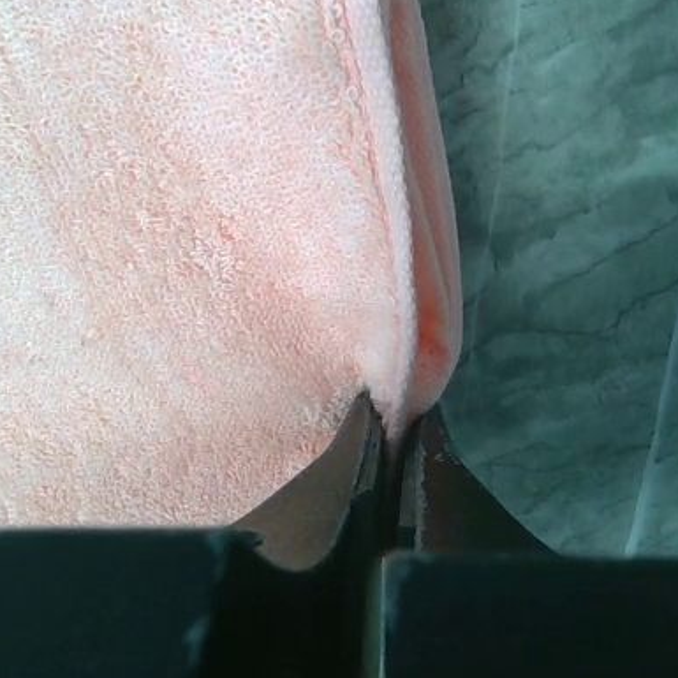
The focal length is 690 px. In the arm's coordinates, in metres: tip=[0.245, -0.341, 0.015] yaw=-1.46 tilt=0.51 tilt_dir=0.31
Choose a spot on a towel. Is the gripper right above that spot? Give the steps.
Towel: pixel (162, 217)
Going straight down, the gripper lands at: (405, 413)
Gap right in the image ≈ -0.047 m
Gap up in the image ≈ 0.042 m
Image right, in the arm's axes = (cos(yaw), sin(yaw)) = (cos(-1.46), sin(-1.46)) = (0.111, -0.994)
Image up, in the arm's axes = (-sin(yaw), cos(yaw)) = (0.994, 0.111)
Move = gap right × image right + gap up × image up = -0.047 × (0.111, -0.994) + 0.042 × (0.994, 0.111) = (0.037, 0.051) m
New position = tip + move = (0.245, -0.341) + (0.037, 0.051) = (0.282, -0.290) m
Length of the move = √(0.037² + 0.051²) = 0.063 m
Lined up (within 0.02 m)? 0.063 ≥ 0.02, so no
